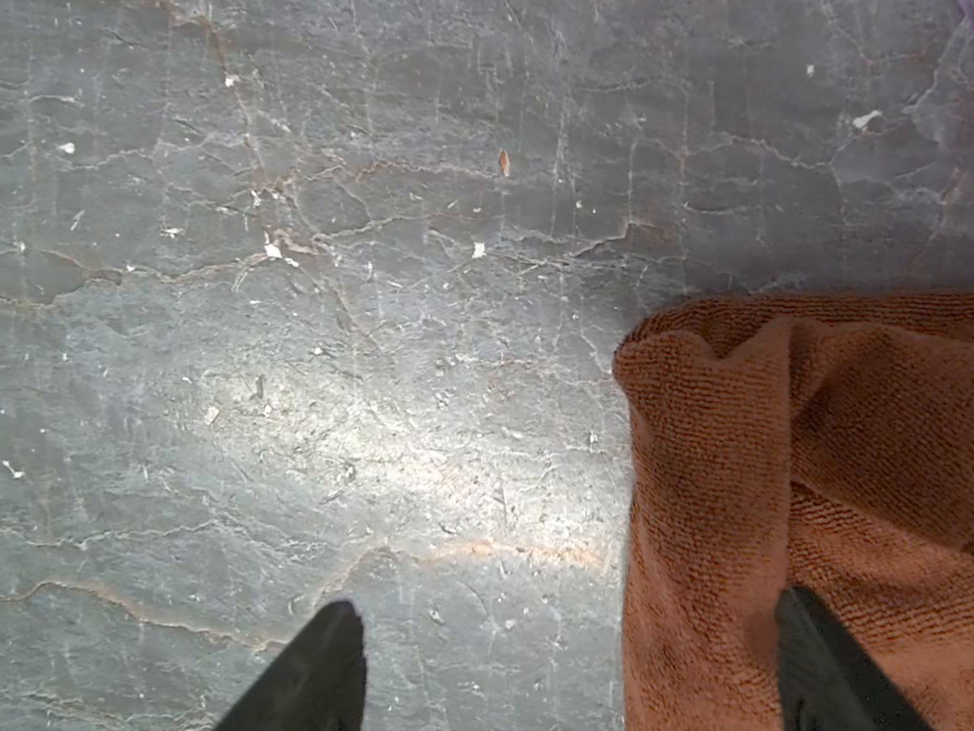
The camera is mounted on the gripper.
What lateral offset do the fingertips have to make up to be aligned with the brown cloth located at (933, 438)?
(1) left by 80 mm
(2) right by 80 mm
(2)
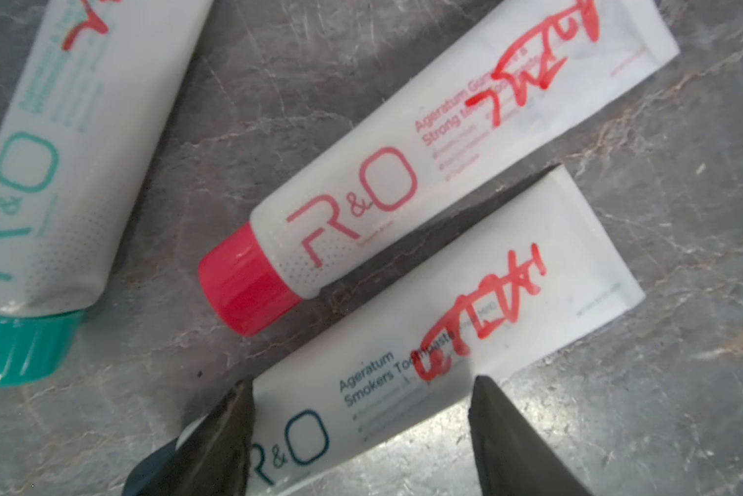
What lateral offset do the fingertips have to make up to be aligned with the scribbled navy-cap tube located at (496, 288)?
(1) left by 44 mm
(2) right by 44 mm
(2)
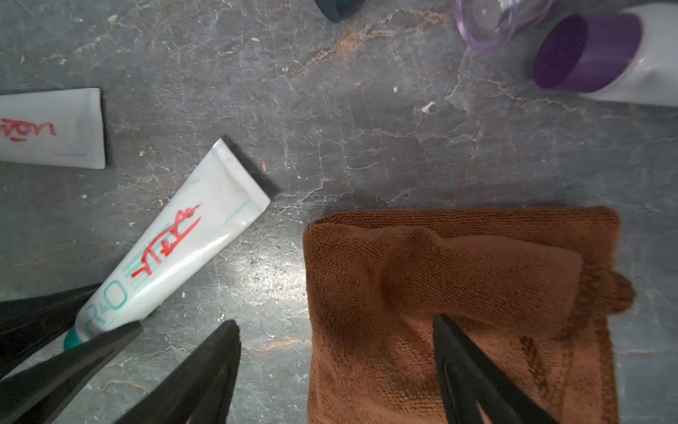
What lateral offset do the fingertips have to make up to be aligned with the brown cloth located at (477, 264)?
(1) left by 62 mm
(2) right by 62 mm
(2)
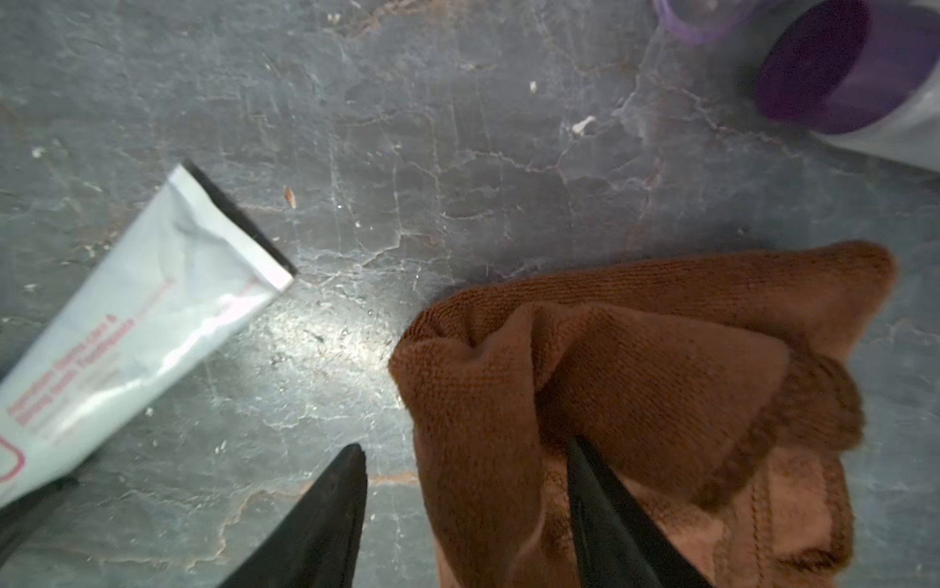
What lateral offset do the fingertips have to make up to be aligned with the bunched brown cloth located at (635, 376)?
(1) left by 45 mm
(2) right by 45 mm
(2)
